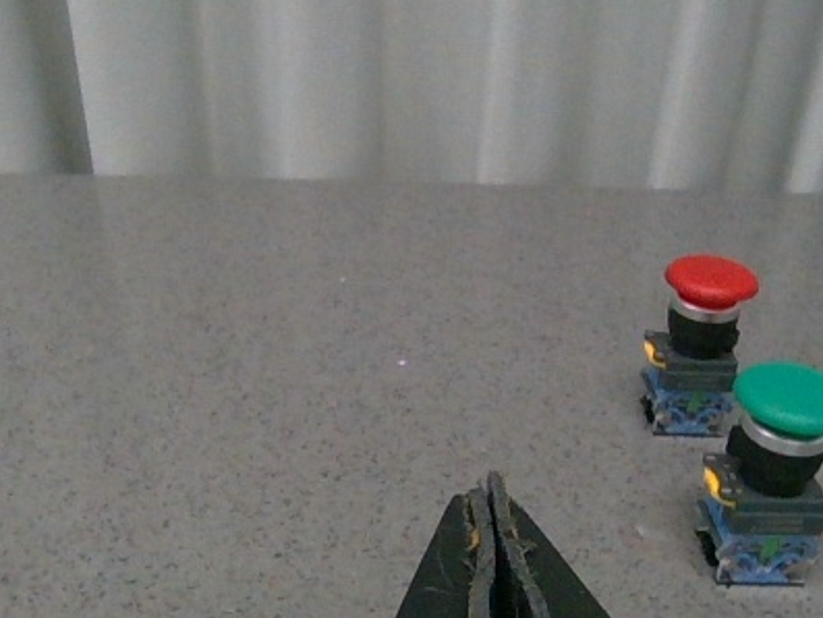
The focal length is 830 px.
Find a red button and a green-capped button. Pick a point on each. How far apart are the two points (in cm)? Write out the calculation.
Red button: at (714, 283), depth ≈ 34.3 cm
Green-capped button: at (797, 401), depth ≈ 26.6 cm
Offset across the image ≈ 4.3 cm
Depth offset = 34.3 − 26.6 = 7.7 cm
Straight-line distance = √(offset across the image² + depth offset²) = √(4.3² + 7.7²) = 8.8 cm
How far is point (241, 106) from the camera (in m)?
0.682
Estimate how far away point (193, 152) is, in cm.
69.8
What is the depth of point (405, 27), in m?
0.645
